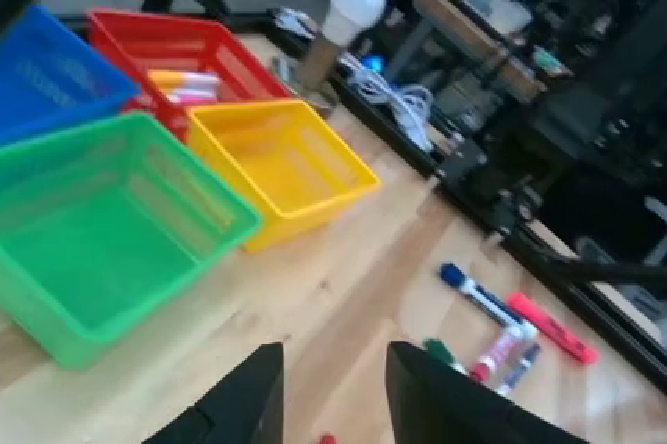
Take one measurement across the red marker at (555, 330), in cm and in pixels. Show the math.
Real size ≈ 12.0 cm
Edges: (511, 297), (594, 361)
Size in the image = √((594 − 511)² + (361 − 297)²) = 105 px
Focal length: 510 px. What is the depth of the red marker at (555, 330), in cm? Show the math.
Depth = focal length × real size ÷ size in the image = 510 × 12.0 ÷ 105 = 58.3 cm
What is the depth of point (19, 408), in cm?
23.8
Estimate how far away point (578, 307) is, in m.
0.646
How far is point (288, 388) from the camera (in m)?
0.329
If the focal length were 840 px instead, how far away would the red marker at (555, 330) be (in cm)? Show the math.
Depth = focal length × real size ÷ size in the image = 840 × 12.0 ÷ 105 = 96.0 cm
